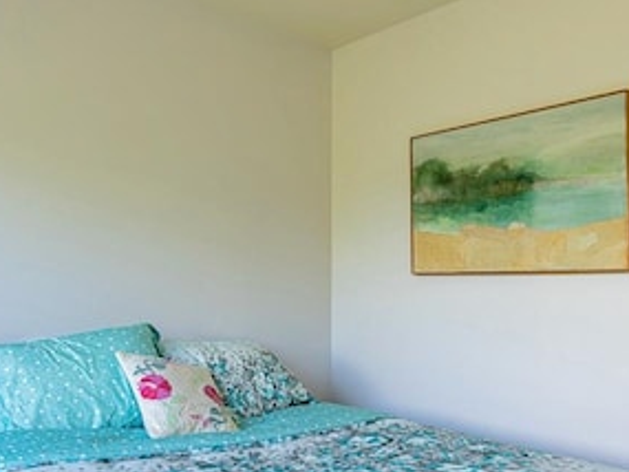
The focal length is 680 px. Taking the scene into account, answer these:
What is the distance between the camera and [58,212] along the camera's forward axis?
8.51 feet

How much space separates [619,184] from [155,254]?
1788 millimetres

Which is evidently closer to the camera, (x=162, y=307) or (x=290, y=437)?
(x=290, y=437)

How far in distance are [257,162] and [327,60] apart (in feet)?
2.42

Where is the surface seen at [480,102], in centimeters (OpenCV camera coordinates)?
(68, -54, 297)

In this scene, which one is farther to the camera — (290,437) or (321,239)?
(321,239)

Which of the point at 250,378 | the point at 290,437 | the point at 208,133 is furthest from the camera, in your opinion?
the point at 208,133

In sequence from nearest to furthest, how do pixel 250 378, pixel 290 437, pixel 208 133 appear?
pixel 290 437 → pixel 250 378 → pixel 208 133

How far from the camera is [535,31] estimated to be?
2801mm

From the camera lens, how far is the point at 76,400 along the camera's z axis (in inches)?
82.1

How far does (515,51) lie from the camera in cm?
286

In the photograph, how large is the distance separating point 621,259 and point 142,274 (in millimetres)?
1821

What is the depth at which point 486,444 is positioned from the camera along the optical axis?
2.08 metres

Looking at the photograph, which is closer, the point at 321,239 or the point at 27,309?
the point at 27,309

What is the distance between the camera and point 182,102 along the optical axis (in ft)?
9.90

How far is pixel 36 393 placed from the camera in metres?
2.05

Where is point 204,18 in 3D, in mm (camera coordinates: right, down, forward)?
(-489, -932, 3123)

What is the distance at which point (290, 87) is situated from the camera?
346 cm

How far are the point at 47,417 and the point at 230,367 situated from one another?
2.40 feet

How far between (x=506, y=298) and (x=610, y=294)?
0.42 m

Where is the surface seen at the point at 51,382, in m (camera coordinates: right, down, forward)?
(-0.84, 0.47, 2.09)

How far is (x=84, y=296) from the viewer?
2621 mm

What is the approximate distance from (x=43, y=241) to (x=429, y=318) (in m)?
1.66
